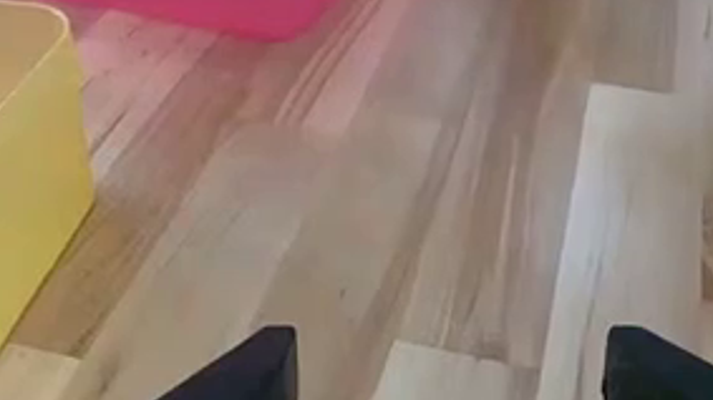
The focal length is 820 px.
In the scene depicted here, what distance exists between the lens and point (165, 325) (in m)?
0.253

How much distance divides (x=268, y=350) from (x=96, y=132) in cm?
24.9

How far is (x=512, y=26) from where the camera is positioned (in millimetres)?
363

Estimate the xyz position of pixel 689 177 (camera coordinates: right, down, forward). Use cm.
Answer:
(11.9, -0.8, 28.7)

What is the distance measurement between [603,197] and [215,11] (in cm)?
18.7

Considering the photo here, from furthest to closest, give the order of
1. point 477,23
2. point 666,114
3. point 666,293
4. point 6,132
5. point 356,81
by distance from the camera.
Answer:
point 477,23
point 356,81
point 666,114
point 666,293
point 6,132

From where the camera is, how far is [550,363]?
235mm

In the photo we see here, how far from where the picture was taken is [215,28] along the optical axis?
0.369 metres

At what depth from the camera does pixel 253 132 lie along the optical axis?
0.319 m

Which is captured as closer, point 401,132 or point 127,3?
point 401,132

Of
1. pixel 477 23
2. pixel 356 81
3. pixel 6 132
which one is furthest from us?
pixel 477 23

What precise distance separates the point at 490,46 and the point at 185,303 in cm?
17.6

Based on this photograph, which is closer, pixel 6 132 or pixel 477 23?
pixel 6 132

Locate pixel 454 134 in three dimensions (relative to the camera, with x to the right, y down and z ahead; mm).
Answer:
(38, -25, 311)

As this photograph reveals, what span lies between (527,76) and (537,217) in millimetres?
82

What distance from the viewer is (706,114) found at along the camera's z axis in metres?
0.312

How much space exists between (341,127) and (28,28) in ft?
0.376

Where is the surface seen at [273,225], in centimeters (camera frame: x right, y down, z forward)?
(-2.8, 0.9, 28.1)

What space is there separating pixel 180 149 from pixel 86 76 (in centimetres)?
6.9

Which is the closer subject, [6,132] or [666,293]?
[6,132]

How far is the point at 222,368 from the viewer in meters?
0.090

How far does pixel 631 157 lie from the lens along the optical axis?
29.6cm

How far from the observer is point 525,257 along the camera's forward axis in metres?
0.264
